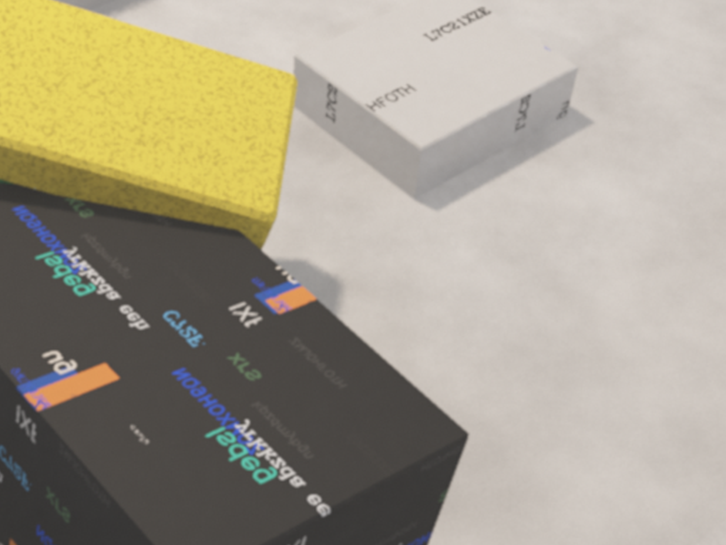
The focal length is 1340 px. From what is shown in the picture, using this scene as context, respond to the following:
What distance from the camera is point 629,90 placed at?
1.963 feet

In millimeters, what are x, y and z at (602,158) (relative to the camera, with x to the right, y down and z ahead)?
(100, -47, 563)

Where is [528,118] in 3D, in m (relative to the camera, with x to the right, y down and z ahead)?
(0.069, -0.064, 0.560)

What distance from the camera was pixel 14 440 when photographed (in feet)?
1.165

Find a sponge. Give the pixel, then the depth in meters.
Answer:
(114,115), 0.419 meters

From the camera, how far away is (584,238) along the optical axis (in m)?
0.527

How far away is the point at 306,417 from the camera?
0.360 metres

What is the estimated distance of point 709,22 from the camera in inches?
25.27

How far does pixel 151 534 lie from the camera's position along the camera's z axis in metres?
0.317

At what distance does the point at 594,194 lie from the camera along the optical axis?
1.792 feet

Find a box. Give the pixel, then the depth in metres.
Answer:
(148,423), 0.345 metres

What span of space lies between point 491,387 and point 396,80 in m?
0.145

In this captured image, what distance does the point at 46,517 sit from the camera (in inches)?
13.96
